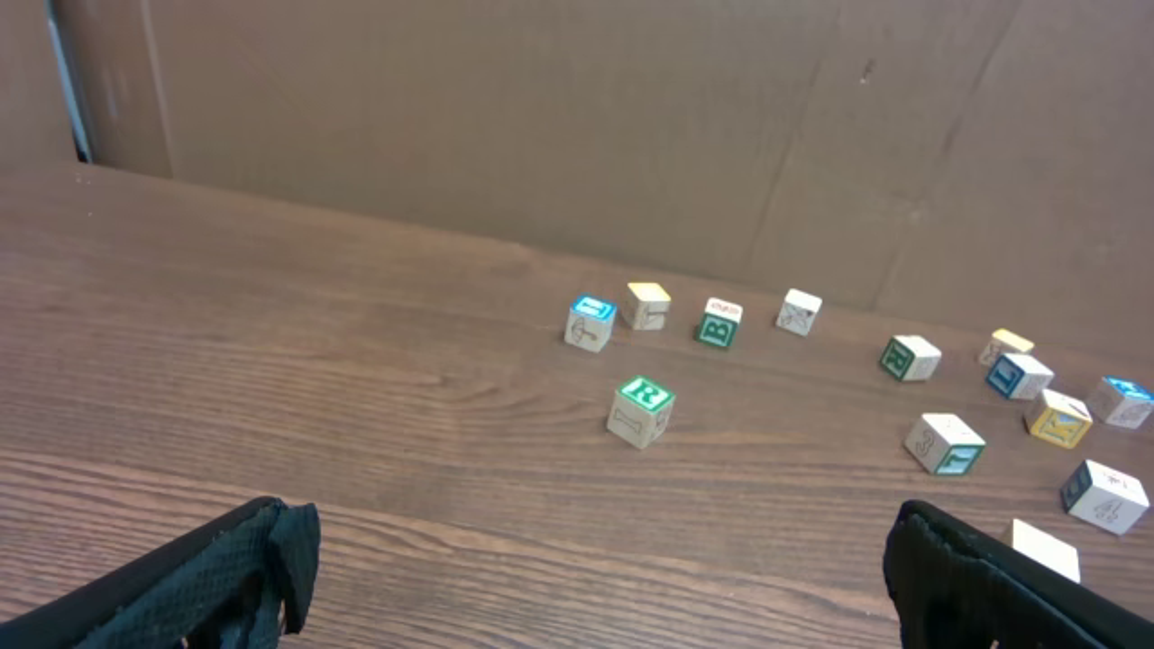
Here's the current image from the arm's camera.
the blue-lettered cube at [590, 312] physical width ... 35 mm
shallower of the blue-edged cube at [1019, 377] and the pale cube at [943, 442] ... The pale cube
